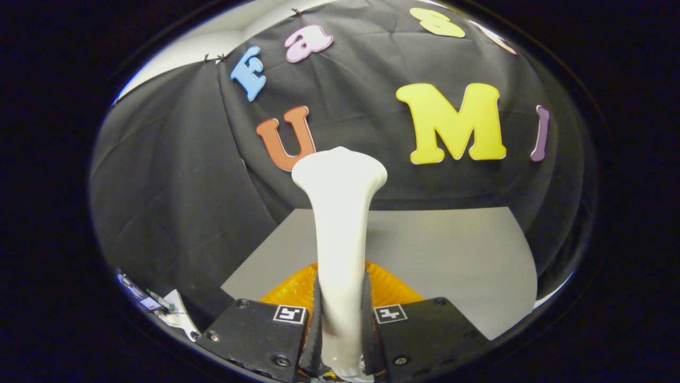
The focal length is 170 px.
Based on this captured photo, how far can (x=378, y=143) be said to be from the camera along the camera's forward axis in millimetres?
558

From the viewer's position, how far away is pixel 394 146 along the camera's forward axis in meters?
0.545

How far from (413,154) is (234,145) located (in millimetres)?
838

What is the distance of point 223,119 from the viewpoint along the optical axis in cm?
62.5

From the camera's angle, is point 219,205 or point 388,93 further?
point 219,205

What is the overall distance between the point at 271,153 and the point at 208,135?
0.367 meters

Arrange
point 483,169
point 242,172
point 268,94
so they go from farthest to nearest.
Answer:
point 242,172 → point 268,94 → point 483,169

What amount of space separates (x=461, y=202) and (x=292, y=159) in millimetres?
733

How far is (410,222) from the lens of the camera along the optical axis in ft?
1.044

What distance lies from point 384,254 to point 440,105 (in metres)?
0.506

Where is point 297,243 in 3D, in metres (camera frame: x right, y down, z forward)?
(-0.097, 0.114, 0.327)

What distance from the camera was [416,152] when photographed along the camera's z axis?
53.1 cm

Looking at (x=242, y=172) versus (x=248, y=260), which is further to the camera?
(x=242, y=172)

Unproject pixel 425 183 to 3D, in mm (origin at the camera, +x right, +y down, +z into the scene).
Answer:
(297, -48, 582)

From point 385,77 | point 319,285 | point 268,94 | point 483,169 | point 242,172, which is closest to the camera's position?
point 319,285

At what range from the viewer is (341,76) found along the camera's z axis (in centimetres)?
43.4

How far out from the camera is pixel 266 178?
0.779 m

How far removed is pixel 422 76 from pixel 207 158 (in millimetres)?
946

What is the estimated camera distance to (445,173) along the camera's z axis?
53.2 centimetres

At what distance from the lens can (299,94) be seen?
521 millimetres

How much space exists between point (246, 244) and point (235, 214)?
0.210 m

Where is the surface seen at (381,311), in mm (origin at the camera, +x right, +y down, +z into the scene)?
(18, 64, 61)

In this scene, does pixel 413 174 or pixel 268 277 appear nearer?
pixel 268 277
